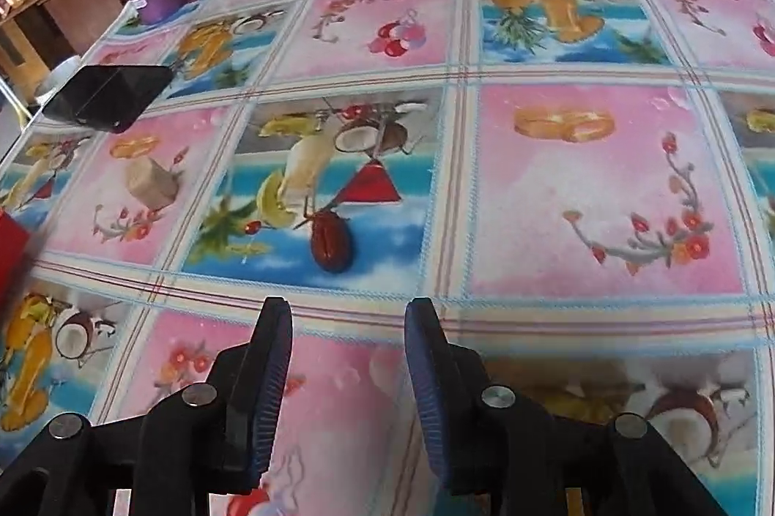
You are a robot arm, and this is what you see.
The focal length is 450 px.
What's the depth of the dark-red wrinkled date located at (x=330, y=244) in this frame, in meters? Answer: Looks like 0.191 m.
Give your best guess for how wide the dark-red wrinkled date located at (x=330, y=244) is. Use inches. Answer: About 0.8 in across.
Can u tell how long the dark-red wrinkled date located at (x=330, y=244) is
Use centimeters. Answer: Maybe 3.1 cm.
